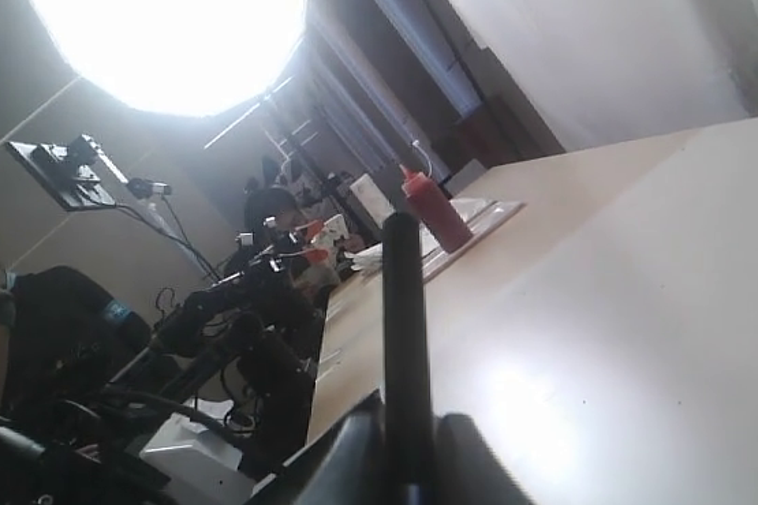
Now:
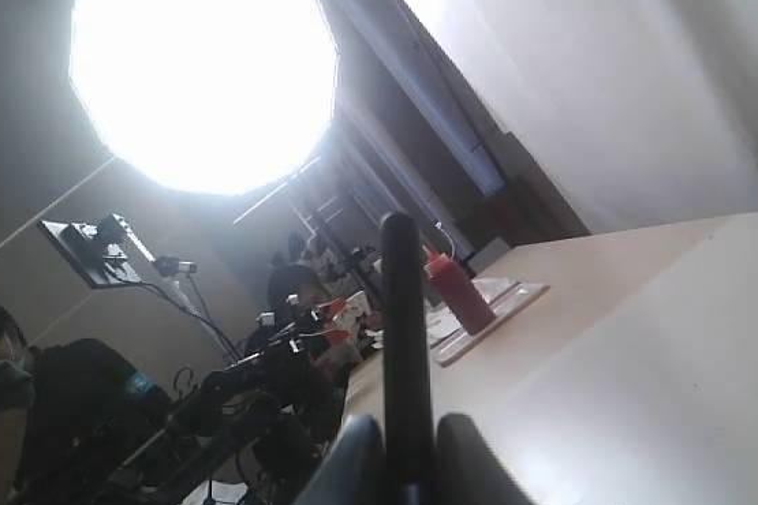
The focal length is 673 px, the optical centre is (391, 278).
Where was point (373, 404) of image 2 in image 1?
[353, 325]
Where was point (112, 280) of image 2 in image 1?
[86, 202]
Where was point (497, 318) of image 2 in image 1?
[474, 236]
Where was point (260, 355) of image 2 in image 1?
[240, 275]
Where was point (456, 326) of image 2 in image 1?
[434, 246]
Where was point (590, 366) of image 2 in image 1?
[564, 275]
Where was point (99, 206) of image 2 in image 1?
[66, 128]
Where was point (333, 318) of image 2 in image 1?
[312, 241]
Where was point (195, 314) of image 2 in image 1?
[173, 236]
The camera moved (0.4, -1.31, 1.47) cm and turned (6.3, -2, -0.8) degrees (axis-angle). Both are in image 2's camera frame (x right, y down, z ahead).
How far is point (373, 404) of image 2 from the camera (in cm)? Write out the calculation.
In image 1: (353, 325)
Lens distortion: small
Without the rotation = (353, 325) rotated by (-6.3, 2, 0.8) degrees = (375, 400)
Shift in y = 400 - 404 = -4 px, too small to triangulate
Estimated depth ≈ 138.9 cm
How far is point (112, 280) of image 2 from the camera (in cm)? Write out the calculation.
In image 1: (86, 202)
Lens distortion: small
Without the rotation = (86, 202) rotated by (-6.3, 2, 0.8) degrees = (116, 273)
Shift in y = 273 - 280 = -7 px, too small to triangulate
Estimated depth ≈ 142.5 cm
